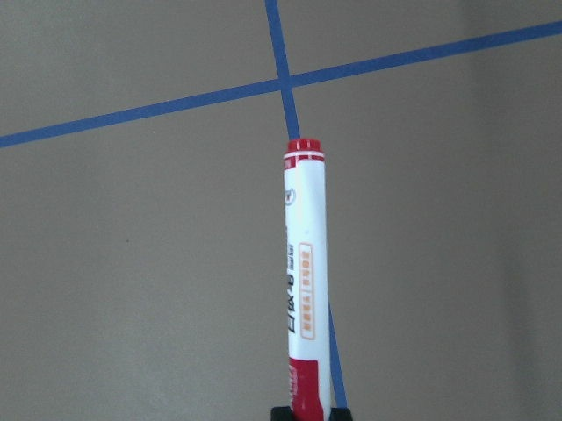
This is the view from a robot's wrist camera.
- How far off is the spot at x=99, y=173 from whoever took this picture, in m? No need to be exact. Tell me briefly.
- Close to 0.38 metres.
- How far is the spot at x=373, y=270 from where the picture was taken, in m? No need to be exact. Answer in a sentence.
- It's 0.37 metres away.
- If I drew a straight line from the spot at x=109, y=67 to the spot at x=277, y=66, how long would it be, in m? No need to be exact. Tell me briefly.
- About 0.15 metres, straight-line.
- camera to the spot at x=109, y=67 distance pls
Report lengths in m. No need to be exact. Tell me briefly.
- Roughly 0.36 metres from the viewpoint.
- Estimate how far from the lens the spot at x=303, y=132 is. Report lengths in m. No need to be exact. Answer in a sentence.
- I'd estimate 0.35 metres.
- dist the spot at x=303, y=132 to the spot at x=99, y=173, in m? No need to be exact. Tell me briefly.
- approx 0.19 metres
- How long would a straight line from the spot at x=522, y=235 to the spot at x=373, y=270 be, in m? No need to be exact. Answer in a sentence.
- The distance is about 0.13 metres.
